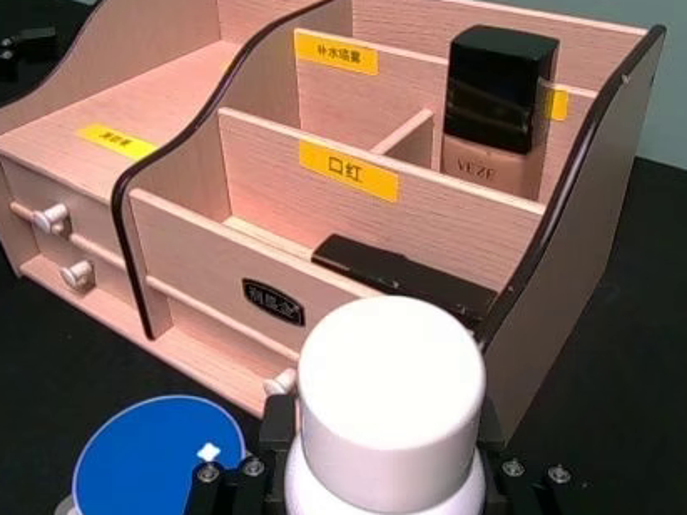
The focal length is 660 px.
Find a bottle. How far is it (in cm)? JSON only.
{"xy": [503, 67], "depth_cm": 24.5}
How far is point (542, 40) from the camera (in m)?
0.252
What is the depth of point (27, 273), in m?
0.367
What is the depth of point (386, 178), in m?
0.262
